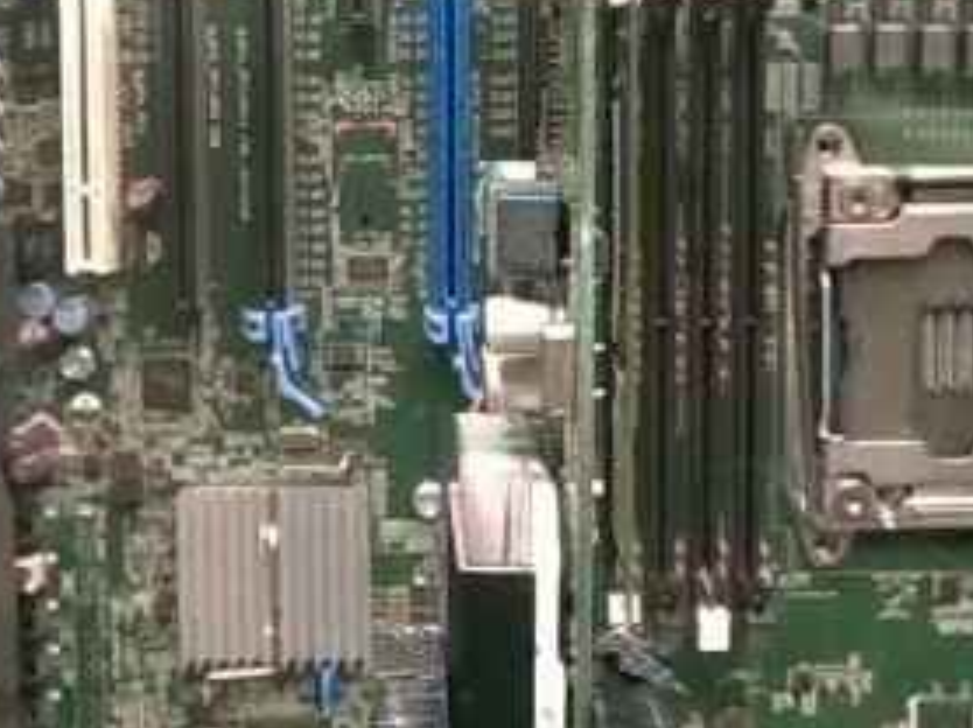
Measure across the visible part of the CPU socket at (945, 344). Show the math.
True size: about 8.4 cm
Opposite edges: (945, 166), (945, 530)
Apparent size = 530 - 166 = 364 px
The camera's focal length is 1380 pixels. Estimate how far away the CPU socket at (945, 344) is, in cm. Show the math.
Distance from the camera = focal length * true size / apparent size = 1380 * 8.4 / 364 = 31.8 cm
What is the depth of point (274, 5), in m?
0.314
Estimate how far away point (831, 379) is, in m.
0.319
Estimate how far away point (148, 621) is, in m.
0.326
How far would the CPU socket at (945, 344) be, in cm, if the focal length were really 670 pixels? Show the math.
Distance from the camera = focal length * true size / apparent size = 670 * 8.4 / 364 = 15.5 cm
